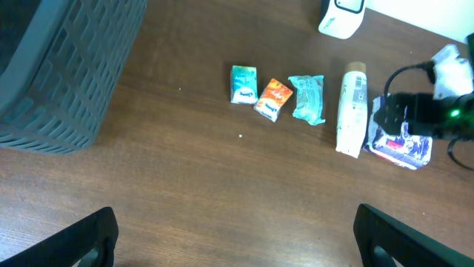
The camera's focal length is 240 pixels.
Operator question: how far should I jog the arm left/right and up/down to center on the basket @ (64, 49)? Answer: Left by 166 mm, then up by 45 mm.
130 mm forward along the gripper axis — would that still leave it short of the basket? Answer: Yes.
